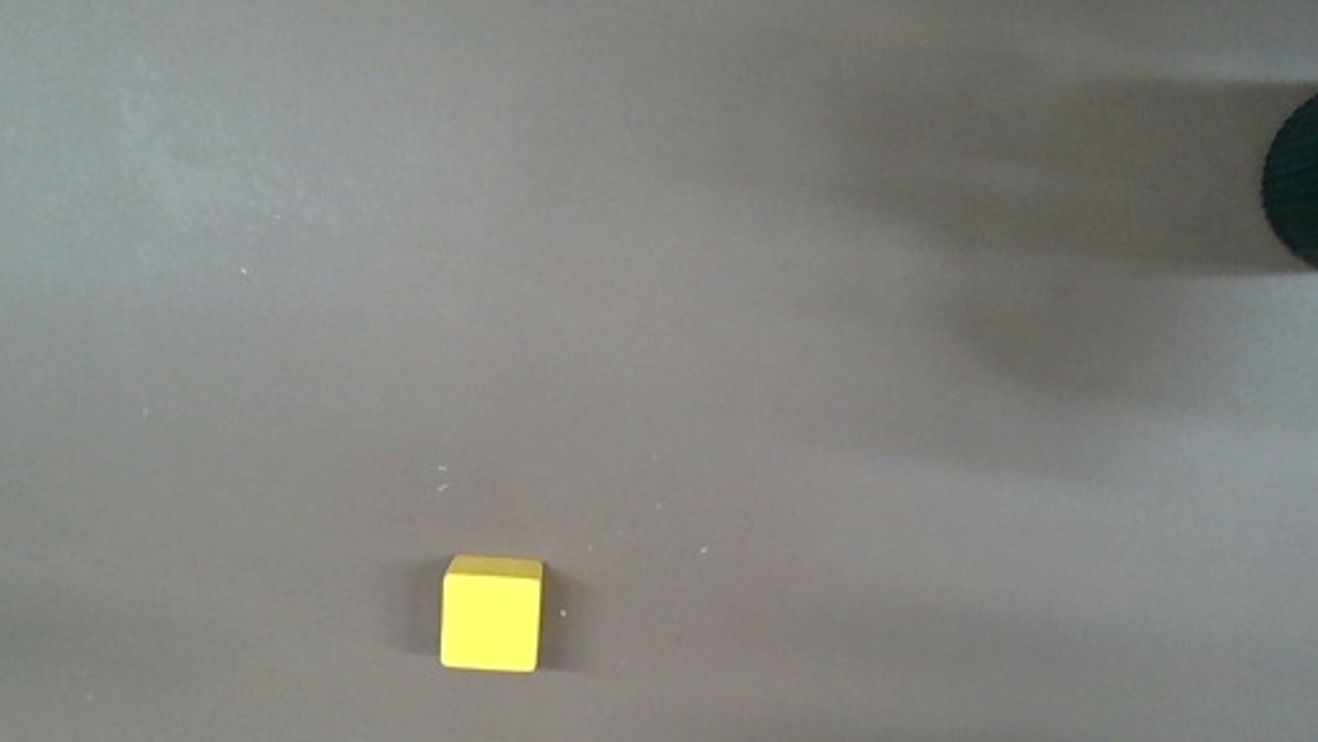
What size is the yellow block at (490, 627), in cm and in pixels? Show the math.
True size ≈ 5.7 cm
Edge pixels: (488, 670), (495, 559)
Size in the image = sqrt((495 - 488)^2 + (670 - 559)^2) = 111 px
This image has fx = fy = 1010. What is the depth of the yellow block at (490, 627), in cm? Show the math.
Distance from the camera = focal length * true size / size in the image = 1010 * 5.7 / 111 = 51.9 cm
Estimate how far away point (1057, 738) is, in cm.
56.7
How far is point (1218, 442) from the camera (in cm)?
53.9
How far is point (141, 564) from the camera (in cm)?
56.6
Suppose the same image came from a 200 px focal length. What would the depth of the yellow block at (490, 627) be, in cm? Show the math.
Distance from the camera = focal length * true size / size in the image = 200 * 5.7 / 111 = 10.3 cm
